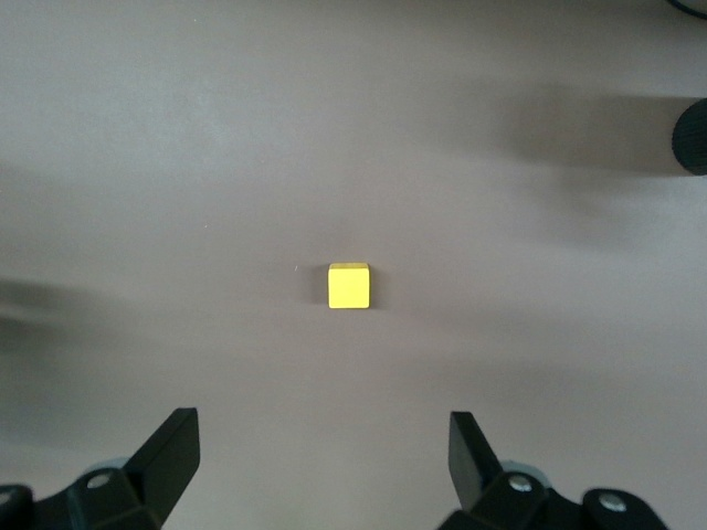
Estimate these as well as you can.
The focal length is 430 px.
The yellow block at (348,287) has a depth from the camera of 0.524 metres.
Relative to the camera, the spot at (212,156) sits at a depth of 0.550 metres.
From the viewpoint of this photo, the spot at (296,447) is 0.614 metres away.
